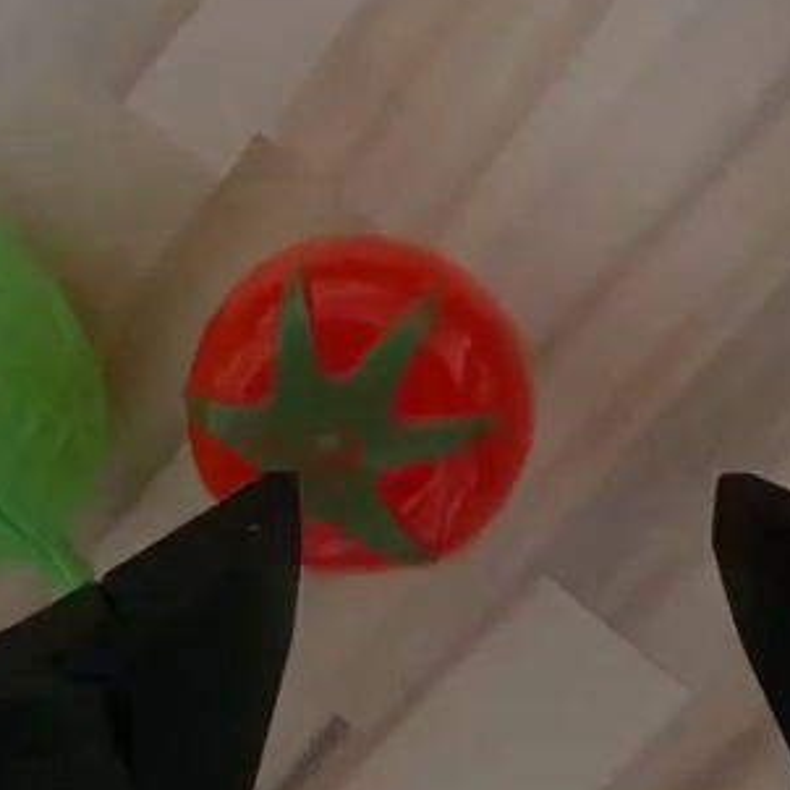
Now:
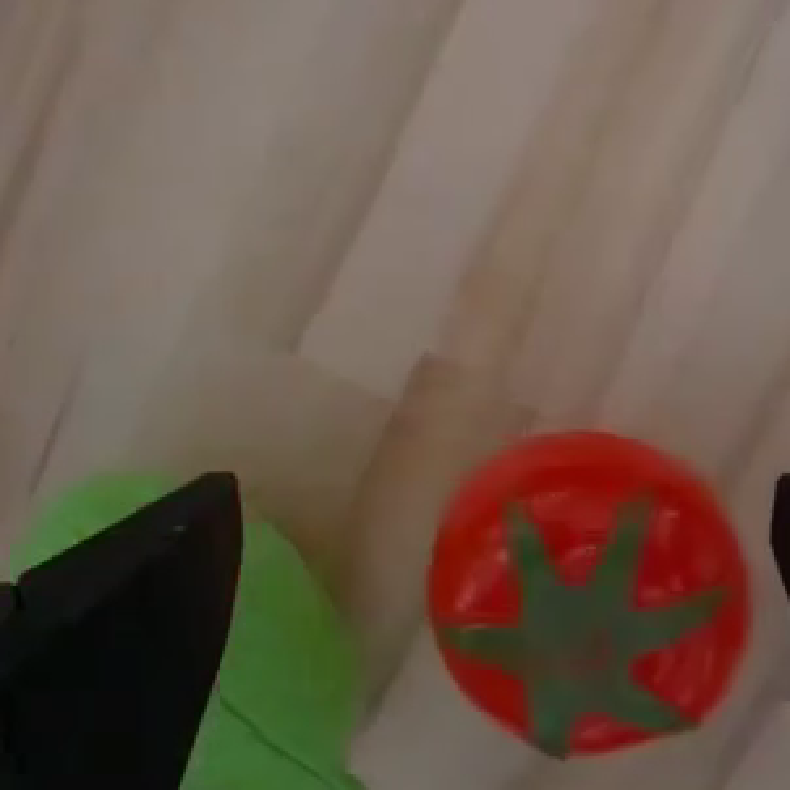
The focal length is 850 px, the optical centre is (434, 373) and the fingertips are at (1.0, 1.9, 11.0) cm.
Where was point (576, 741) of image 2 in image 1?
[304, 548]
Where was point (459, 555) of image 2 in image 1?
[230, 331]
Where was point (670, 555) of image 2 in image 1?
[445, 372]
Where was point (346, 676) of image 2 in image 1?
[89, 442]
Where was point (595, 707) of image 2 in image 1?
[329, 518]
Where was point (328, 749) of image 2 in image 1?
[49, 517]
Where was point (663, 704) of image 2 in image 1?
[403, 533]
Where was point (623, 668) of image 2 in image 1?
[369, 482]
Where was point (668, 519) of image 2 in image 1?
[457, 341]
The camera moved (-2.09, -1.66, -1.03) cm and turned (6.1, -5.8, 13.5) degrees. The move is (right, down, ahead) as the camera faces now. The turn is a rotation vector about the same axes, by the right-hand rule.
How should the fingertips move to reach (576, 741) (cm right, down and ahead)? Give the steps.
Same point in image 1: (304, 548)
Lens distortion: small
Corrected for the turn = (304, 548) rotated by (-6.1, 5.8, -13.5) degrees = (444, 659)
Parallax in x = 444 − 576 = -132 px
Pixels from centre = 444 − 434 = 10 px
Depth = (focal length × move right − pixels from centre × move ahead) / parallax = (850 × (-2.09) − 10 × (-1.03)) / (-132) = (-1776.5 − (-10.3)) / (-132) = -1766.2 / (-132) = 13.4 cm
Right of the camera = (x − centre x) × depth / focal length = (576 − 434) × 13.4 / 850 = 2.2 cm
Down from the camera = (y − centre y) × depth / focal length = (741 − 373) × 13.4 / 850 = 5.8 cm
From the fingertips = (right, down, depth) − fingertips = (2.2, 5.8, 13.4) − (1.0, 1.9, 11.0) = (1.2, 3.9, 2.4) cm
Would closing now pinch that exact spot? no
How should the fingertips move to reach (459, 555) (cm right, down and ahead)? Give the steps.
Same point in image 1: (230, 331)
Lens distortion: small
Corrected for the turn = (230, 331) rotated by (-6.1, 5.8, -13.5) degrees = (324, 459)
Parallax in x = 324 − 459 = -135 px
Pixels from centre = 324 − 434 = -110 px
Depth = (focal length × move right − pixels from centre × move ahead) / parallax = (850 × (-2.09) − (-110) × (-1.03)) / (-135) = (-1776.5 − 113.3) / (-135) = -1889.8 / (-135) = 14.0 cm
Right of the camera = (x − centre x) × depth / focal length = (459 − 434) × 14.0 / 850 = 0.4 cm
Down from the camera = (y − centre y) × depth / focal length = (555 − 373) × 14.0 / 850 = 3.0 cm
From the fingertips = (right, down, depth) − fingertips = (0.4, 3.0, 14.0) − (1.0, 1.9, 11.0) = (-0.6, 1.1, 3.0) cm
Would closing now pinch that exact spot? no
